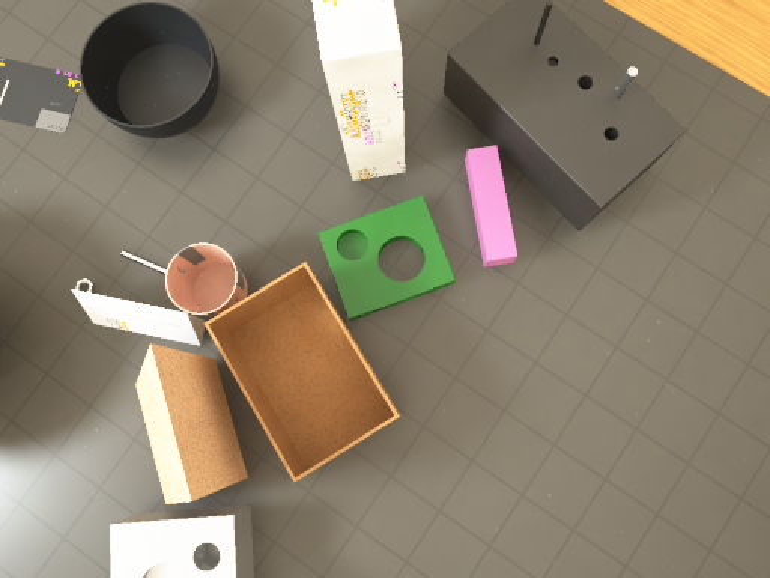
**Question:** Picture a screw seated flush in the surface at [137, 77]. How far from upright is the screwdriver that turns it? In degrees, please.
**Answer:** 0°

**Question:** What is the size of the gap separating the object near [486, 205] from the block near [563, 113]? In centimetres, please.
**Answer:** 0.7 cm

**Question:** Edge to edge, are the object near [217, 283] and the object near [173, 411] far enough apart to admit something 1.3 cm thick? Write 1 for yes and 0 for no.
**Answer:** 1

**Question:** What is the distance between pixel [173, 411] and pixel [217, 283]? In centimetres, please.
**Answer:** 16.5 cm

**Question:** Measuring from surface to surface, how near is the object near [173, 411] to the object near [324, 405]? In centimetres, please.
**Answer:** 1.8 cm

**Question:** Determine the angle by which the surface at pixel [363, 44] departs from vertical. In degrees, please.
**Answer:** 89°

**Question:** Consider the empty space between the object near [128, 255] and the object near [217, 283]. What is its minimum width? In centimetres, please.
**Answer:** 1.0 cm

